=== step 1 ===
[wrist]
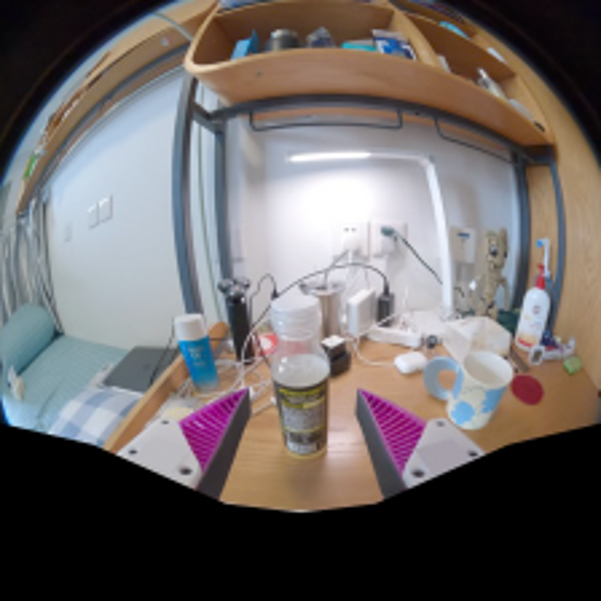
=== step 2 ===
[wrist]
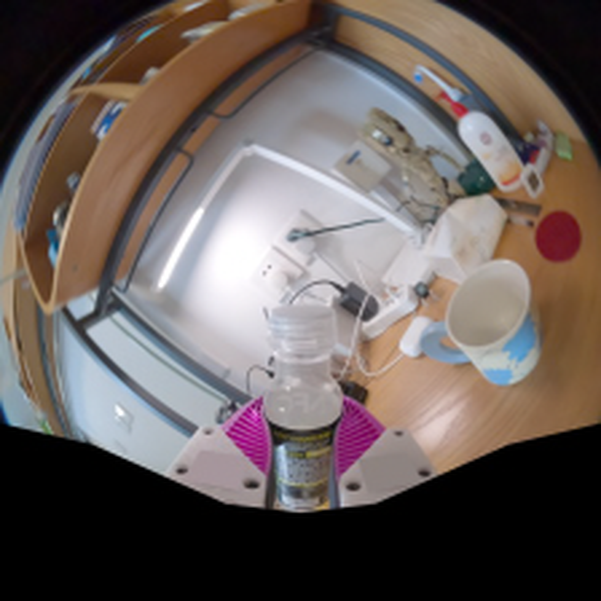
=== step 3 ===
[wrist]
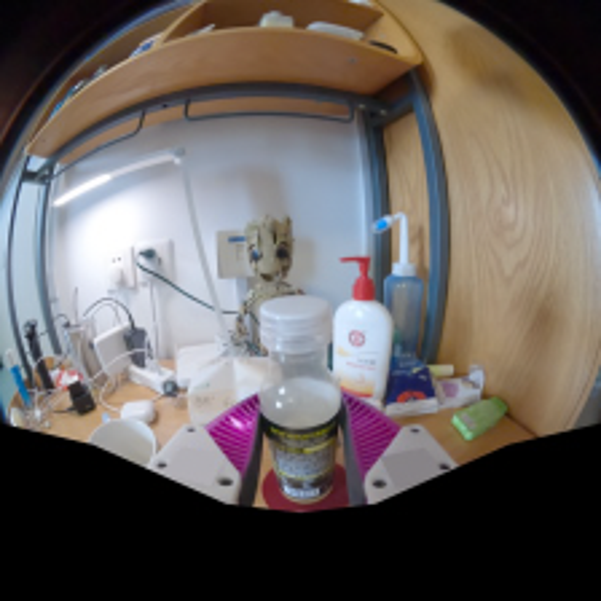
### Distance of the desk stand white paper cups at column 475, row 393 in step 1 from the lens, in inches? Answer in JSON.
{"value_in": 7.4}

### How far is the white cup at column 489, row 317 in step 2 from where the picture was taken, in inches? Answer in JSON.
{"value_in": 6.3}

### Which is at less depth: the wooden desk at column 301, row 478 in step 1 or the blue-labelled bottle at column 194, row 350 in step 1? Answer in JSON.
{"value": "wooden desk"}

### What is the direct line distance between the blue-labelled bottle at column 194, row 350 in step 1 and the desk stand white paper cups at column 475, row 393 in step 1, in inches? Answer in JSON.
{"value_in": 15.6}

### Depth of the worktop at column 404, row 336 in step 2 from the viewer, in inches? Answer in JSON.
{"value_in": 11.9}

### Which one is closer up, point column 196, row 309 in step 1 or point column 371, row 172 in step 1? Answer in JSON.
{"value": "point column 196, row 309 in step 1"}

